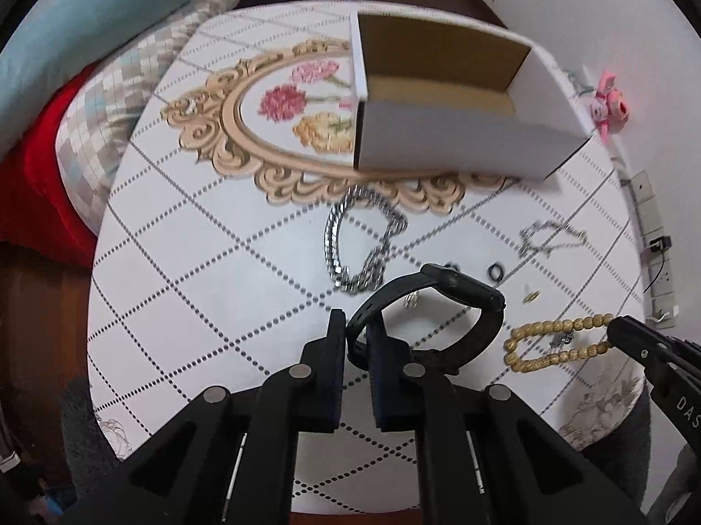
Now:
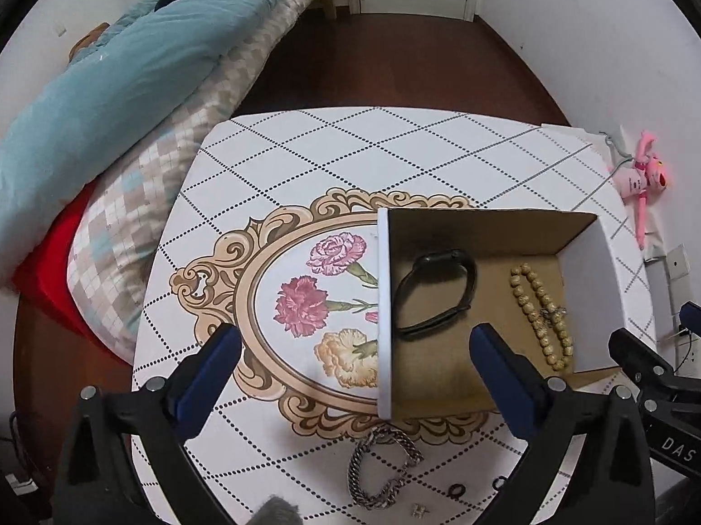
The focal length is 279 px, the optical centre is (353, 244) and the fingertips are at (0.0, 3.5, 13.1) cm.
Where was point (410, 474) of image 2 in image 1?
[394, 245]
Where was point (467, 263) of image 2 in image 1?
[429, 73]
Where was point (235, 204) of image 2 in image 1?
[227, 54]
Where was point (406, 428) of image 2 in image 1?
[384, 192]
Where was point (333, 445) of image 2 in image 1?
[308, 212]
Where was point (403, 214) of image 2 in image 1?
[370, 18]
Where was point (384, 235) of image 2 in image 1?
[356, 33]
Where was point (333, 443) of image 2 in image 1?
[308, 209]
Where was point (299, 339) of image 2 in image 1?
[279, 124]
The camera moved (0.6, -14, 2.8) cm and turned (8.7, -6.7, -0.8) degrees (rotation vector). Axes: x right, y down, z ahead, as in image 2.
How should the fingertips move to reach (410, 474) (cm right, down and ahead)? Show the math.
In image 1: (394, 245)
Lens distortion: too large to triangulate
Estimated depth ≈ 14.9 cm
Right of the camera ≈ 4.2 cm
Down from the camera ≈ 16.9 cm
Offset = (right, down, depth) − fingertips = (4.2, 16.9, 14.9) − (0.0, 3.5, 13.1) = (4.2, 13.4, 1.8) cm
Is that point where the fingertips would close? no
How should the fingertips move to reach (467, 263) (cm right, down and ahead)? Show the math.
In image 1: (429, 73)
Lens distortion: too large to triangulate
Estimated depth ≈ 19.3 cm
Right of the camera ≈ 8.3 cm
Down from the camera ≈ 1.4 cm
Offset = (right, down, depth) − fingertips = (8.3, 1.4, 19.3) − (0.0, 3.5, 13.1) = (8.3, -2.1, 6.2) cm
Is that point where the fingertips would close? no
